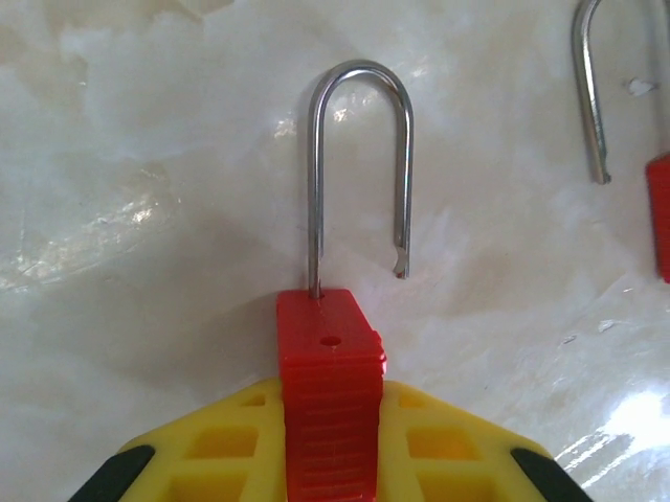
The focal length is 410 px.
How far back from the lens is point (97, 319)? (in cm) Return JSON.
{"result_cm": 10.1}

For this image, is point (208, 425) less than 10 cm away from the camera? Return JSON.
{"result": true}

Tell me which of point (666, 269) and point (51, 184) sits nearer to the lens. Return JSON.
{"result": "point (51, 184)"}

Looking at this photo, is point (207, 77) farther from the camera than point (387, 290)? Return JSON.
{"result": false}

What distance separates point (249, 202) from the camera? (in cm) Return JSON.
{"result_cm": 10.4}

